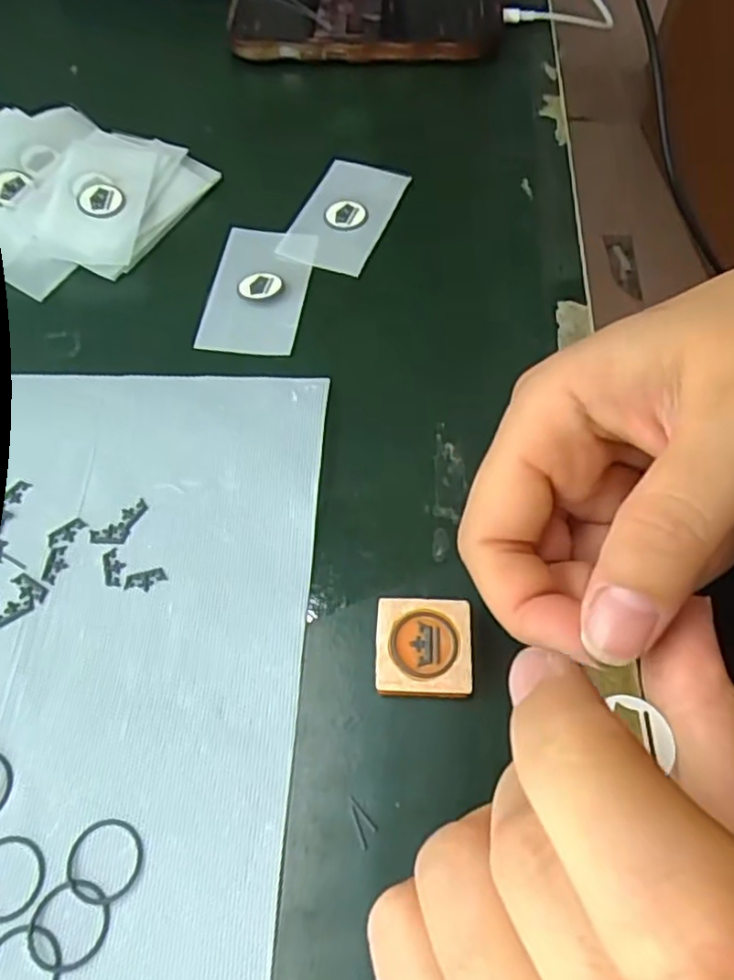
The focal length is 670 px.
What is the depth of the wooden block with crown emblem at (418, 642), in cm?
21.1
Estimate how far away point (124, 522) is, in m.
0.234
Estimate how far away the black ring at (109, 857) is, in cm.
18.4
